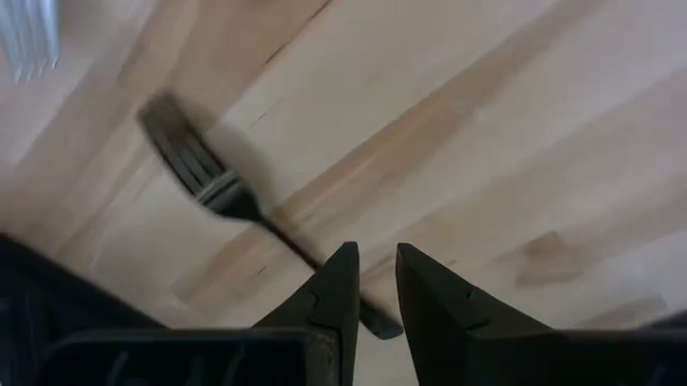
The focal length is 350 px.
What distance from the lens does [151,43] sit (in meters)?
0.12

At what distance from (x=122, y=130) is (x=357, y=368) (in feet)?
0.65

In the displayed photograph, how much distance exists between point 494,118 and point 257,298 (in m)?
0.15

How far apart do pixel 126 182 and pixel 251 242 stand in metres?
0.06

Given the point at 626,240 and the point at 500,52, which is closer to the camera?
the point at 500,52

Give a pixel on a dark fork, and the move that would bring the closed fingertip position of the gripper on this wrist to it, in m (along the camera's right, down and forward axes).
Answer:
(252,210), offset (-0.052, -0.013, 0.044)

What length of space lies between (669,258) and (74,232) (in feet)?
0.97

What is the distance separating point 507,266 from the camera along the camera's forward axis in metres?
0.18

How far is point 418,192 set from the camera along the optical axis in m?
0.15

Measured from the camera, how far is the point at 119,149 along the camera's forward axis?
14.6cm

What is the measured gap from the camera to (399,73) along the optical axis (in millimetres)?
124

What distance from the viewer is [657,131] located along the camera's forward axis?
13.3 cm

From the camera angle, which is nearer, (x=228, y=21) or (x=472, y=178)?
(x=228, y=21)

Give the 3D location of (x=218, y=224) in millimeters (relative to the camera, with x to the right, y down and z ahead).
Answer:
(-61, 14, 167)

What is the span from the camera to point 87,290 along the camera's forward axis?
19.3cm

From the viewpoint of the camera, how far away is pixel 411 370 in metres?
0.23

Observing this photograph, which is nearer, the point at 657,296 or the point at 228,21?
the point at 228,21

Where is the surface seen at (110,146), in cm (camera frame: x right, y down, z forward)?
(-9.9, -2.1, 14.5)
